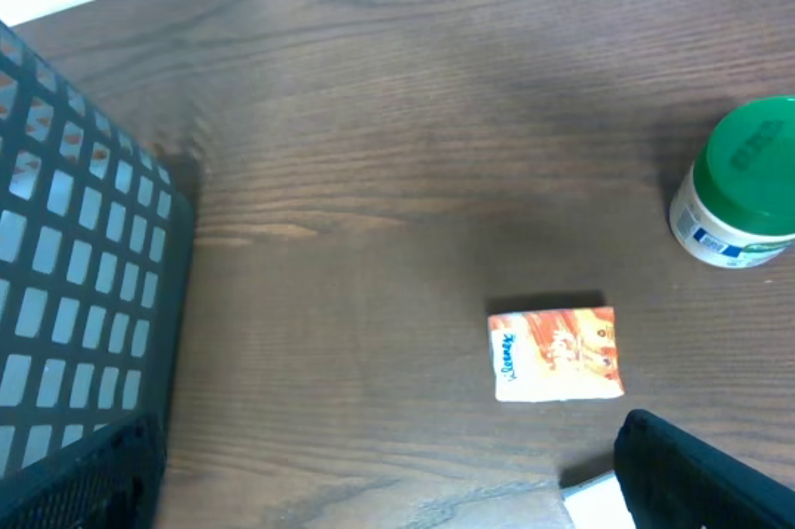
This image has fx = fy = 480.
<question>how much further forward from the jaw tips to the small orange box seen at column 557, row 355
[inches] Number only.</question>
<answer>6.2</answer>
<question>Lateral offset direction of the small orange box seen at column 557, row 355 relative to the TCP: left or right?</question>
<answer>right</answer>
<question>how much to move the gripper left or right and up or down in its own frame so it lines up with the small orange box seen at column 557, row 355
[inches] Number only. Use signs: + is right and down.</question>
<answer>3.9, 3.8</answer>
